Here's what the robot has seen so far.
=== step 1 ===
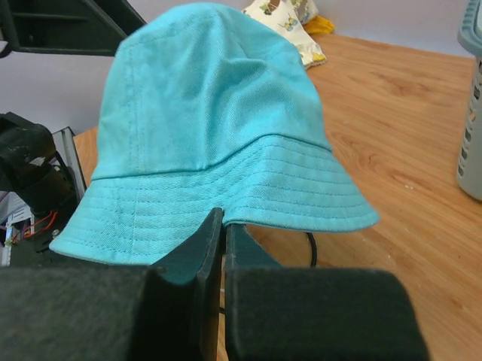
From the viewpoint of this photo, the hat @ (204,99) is 160 mm away.
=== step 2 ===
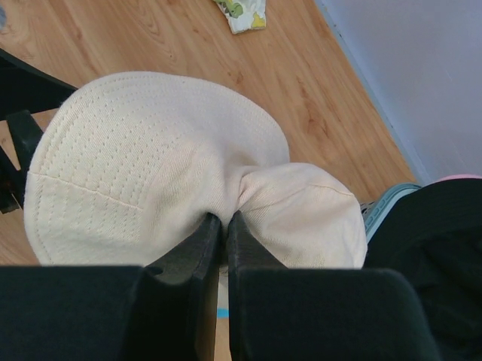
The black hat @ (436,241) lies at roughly 397 mm from the camera.
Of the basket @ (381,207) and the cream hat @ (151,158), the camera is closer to the cream hat.
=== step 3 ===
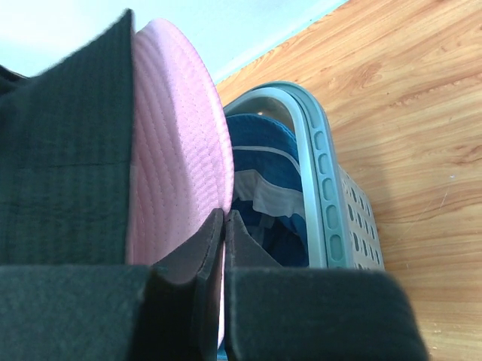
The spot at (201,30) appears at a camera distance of 512 mm.
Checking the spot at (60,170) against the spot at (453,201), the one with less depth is the spot at (60,170).
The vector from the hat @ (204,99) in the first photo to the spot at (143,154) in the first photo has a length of 46 mm.
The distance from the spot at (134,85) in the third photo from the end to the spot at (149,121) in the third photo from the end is 24 mm.
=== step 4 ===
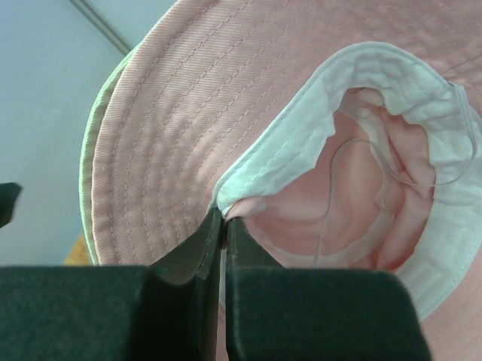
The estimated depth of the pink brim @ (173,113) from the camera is 116 mm.
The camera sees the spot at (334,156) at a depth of 182 mm.
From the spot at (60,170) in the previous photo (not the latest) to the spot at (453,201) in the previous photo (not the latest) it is 302 mm.
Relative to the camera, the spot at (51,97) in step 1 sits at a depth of 669 mm.
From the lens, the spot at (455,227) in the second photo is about 379 mm away.
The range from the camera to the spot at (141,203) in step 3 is 165 mm.
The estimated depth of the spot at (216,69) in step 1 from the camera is 158 mm.
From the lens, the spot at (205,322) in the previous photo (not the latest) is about 62 mm away.
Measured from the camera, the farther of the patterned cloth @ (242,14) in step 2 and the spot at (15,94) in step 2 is the patterned cloth @ (242,14) in step 2.
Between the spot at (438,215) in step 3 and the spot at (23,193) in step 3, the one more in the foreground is the spot at (23,193) in step 3.
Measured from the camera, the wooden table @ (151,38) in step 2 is 497 mm away.
